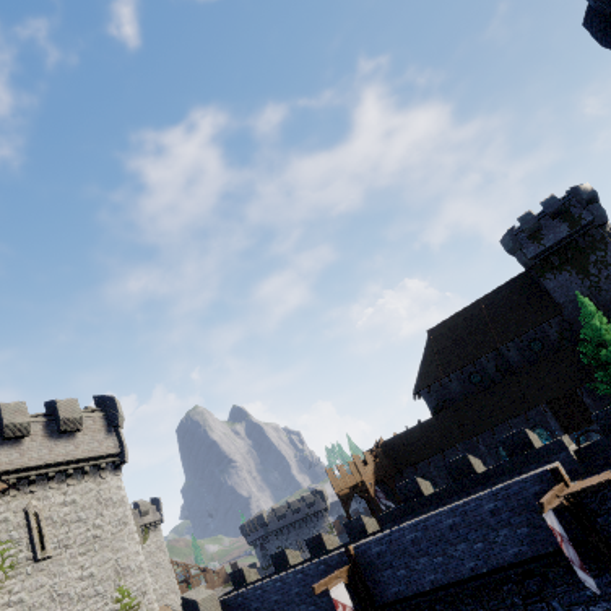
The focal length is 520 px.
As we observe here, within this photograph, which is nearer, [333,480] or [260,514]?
[333,480]

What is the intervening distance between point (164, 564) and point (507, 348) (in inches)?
1890

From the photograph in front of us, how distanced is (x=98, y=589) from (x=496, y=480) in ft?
64.9

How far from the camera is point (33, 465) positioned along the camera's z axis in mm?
25127

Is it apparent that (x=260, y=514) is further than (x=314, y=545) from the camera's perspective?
Yes

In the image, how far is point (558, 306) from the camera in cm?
4622

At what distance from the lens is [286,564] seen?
102 ft

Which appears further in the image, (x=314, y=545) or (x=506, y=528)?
(x=314, y=545)

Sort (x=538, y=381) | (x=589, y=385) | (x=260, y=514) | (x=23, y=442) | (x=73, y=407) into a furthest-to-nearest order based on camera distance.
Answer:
(x=260, y=514), (x=538, y=381), (x=589, y=385), (x=73, y=407), (x=23, y=442)

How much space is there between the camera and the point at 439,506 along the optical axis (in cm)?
2569

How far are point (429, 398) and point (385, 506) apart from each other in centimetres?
1109

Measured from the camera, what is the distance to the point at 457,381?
50404mm

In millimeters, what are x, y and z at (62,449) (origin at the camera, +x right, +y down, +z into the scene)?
(-13070, 7706, 26819)

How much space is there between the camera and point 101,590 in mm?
24739

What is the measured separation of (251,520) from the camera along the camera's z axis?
7690cm

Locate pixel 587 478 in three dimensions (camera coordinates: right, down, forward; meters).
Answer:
(10.94, 6.79, 21.17)

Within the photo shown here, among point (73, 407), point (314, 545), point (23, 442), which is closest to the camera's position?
point (23, 442)

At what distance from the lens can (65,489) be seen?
26.2 metres

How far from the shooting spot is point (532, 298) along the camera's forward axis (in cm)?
4862

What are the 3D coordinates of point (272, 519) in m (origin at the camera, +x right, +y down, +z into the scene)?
(-5.06, 31.09, 74.98)

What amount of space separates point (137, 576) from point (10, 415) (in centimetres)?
1068

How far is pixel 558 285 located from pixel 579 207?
262 inches

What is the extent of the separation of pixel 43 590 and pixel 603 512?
23558 millimetres
